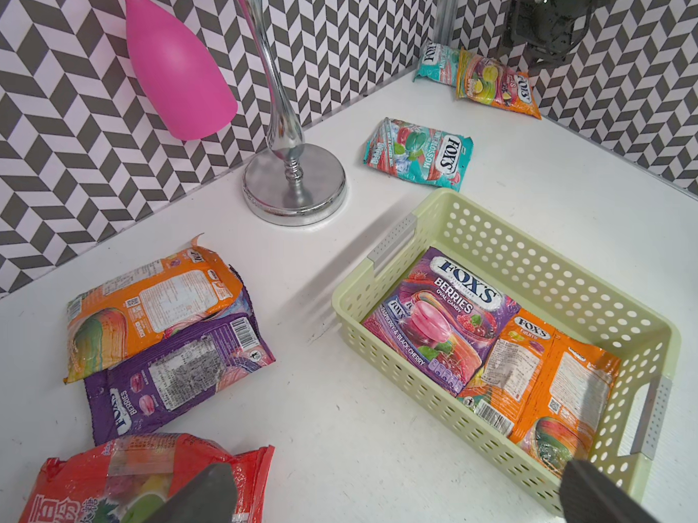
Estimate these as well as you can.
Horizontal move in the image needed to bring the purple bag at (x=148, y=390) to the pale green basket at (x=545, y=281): right.
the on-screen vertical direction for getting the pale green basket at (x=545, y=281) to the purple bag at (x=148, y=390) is down
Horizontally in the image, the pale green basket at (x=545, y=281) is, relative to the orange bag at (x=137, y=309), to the right.
